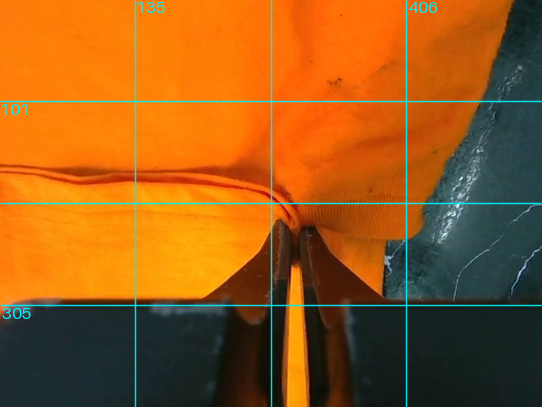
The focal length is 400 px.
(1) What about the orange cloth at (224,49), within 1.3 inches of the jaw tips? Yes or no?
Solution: No
